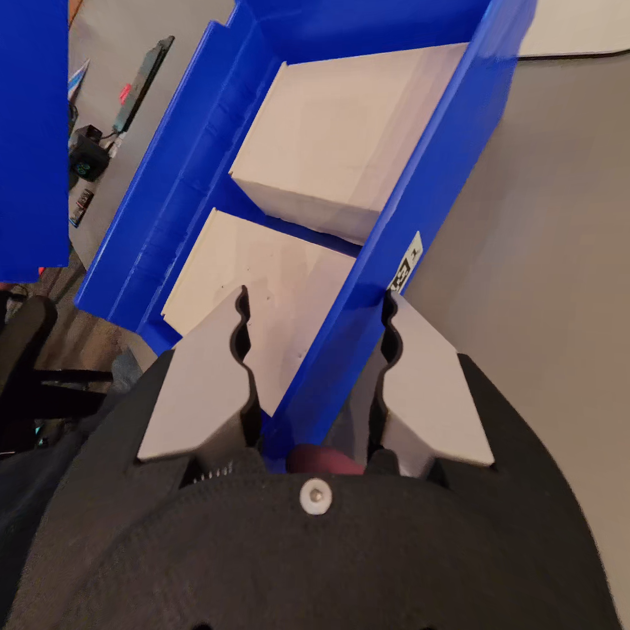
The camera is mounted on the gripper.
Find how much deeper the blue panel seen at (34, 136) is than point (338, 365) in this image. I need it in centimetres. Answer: 9.3
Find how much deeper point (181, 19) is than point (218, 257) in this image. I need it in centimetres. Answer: 31.7
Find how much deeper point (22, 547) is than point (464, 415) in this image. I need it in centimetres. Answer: 12.0
